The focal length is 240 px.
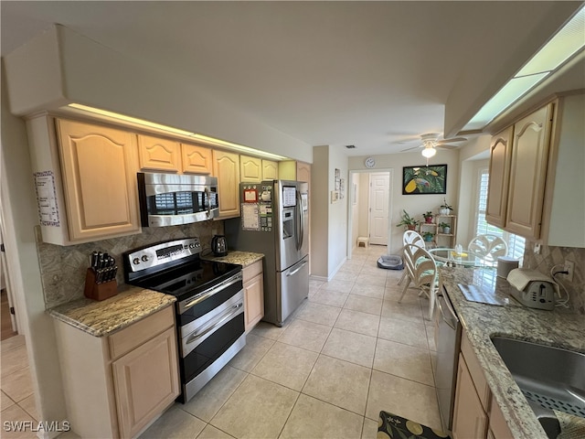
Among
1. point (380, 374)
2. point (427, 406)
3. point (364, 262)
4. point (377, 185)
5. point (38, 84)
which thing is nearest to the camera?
point (38, 84)

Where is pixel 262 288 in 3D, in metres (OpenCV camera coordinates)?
(-0.35, 0.82, 2.87)

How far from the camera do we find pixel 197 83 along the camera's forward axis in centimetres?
174

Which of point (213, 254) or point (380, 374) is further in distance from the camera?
point (213, 254)

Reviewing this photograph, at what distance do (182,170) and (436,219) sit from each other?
15.3 feet

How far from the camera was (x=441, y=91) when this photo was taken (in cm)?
187

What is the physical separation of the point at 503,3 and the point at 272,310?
295 cm

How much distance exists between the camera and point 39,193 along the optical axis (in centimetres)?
148

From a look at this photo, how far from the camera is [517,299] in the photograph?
62.9 inches

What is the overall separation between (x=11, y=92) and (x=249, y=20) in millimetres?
1423

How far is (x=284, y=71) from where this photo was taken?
5.18ft

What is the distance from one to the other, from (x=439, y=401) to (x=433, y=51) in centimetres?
235

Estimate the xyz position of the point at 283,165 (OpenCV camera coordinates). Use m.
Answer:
(-0.13, -0.82, 3.72)

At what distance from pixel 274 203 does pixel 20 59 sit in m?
1.99

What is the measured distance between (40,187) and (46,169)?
0.47ft

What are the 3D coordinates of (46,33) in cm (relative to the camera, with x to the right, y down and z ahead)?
(-119, -90, 117)

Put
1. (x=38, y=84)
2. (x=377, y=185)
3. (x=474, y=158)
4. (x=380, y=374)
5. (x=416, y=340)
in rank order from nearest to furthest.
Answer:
(x=38, y=84) → (x=380, y=374) → (x=416, y=340) → (x=474, y=158) → (x=377, y=185)

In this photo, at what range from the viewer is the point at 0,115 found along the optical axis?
1.38 m

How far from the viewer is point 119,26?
1.14 metres

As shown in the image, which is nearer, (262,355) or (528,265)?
(528,265)

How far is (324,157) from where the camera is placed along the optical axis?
403 centimetres

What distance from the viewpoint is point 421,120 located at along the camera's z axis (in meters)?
2.62

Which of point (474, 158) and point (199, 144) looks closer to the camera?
point (199, 144)
